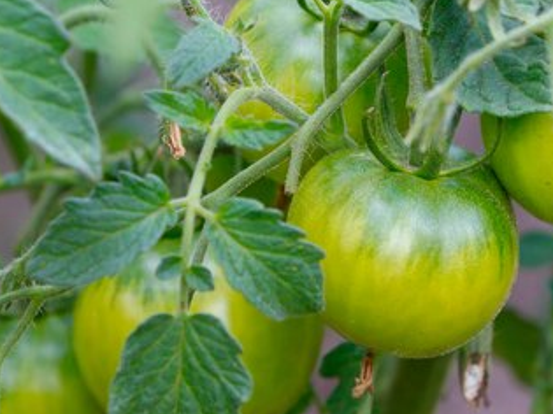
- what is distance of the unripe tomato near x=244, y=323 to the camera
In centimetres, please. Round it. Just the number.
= 57
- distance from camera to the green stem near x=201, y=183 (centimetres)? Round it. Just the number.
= 50
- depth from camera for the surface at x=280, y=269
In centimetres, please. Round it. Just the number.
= 50
